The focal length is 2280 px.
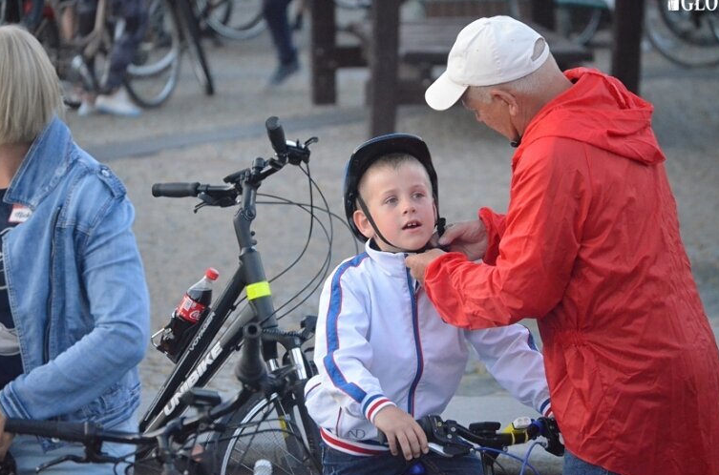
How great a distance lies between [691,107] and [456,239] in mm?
14683

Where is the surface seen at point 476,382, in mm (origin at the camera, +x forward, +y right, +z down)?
(9790, 503, 620)

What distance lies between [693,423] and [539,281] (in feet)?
1.80

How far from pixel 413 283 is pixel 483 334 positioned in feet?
0.99

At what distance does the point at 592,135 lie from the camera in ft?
16.6

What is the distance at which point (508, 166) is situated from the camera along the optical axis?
16690 mm

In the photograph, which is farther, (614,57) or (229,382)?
(614,57)

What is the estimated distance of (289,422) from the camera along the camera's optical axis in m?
5.91

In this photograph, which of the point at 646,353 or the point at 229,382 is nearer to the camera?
the point at 646,353

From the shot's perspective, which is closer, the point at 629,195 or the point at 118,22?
the point at 629,195

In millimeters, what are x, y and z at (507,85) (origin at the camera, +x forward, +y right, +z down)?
(5282, 342, -352)

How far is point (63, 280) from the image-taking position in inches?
221

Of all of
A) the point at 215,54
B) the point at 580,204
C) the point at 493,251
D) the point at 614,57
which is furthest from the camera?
the point at 215,54

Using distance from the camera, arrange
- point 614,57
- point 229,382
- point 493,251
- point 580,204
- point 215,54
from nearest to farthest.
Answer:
point 580,204
point 493,251
point 229,382
point 614,57
point 215,54

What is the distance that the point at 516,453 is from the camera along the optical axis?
7.97 metres

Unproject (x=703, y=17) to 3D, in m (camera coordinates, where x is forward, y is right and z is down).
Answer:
(24.31, 3.66, -2.34)

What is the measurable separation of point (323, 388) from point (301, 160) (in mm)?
978

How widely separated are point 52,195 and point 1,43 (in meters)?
0.39

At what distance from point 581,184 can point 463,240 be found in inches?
38.3

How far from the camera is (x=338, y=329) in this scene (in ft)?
18.0

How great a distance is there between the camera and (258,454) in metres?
5.98

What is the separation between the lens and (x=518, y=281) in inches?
198

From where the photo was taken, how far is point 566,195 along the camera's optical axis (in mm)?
4981
